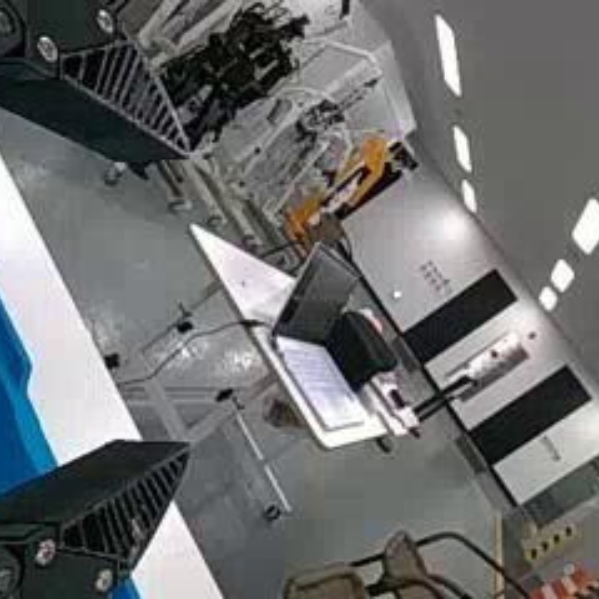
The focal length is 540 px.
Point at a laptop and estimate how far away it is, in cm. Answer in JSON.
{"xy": [328, 280], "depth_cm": 133.6}
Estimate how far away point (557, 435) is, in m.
8.864
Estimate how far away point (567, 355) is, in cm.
878.6
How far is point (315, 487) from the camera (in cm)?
286.2
